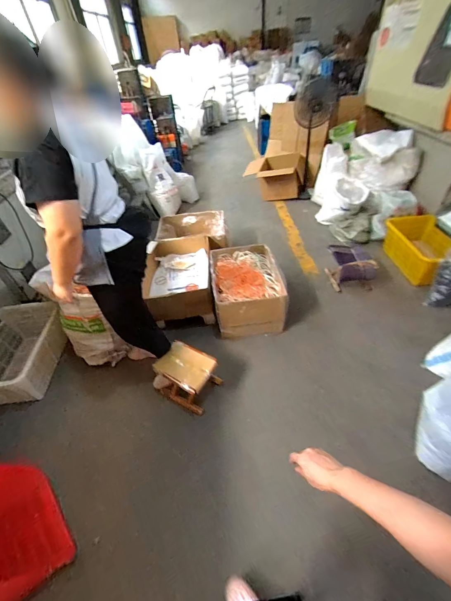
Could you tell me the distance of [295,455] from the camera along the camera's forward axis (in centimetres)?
58.4

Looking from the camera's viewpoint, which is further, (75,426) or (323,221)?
(323,221)

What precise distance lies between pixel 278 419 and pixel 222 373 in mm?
510

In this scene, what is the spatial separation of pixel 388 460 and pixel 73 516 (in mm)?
1445

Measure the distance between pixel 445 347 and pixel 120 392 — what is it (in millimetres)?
1764

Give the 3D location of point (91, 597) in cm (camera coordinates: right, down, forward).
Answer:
(-53.3, 118.1, 107.2)

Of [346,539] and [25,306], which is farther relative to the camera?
[25,306]

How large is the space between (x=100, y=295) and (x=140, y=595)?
4.096 ft

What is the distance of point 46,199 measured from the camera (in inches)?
32.00

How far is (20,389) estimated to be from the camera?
4.505 feet

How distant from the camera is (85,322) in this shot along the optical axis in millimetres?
1462

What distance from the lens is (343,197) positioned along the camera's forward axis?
2.431 m

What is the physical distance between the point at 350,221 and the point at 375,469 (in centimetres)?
187.5

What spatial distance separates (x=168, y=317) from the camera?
177.9 cm

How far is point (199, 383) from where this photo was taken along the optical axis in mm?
1340

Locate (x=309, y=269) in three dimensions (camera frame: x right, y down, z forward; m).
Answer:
(0.704, -0.263, 2.272)

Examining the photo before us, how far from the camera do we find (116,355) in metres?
1.633

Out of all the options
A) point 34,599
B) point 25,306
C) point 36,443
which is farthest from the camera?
point 25,306

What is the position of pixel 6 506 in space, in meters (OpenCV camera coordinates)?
(-0.851, 0.800, 1.048)

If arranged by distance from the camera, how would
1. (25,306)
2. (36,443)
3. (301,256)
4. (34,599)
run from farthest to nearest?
(301,256), (25,306), (36,443), (34,599)

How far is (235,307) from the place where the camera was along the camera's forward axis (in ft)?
5.275

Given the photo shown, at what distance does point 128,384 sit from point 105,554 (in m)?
0.725
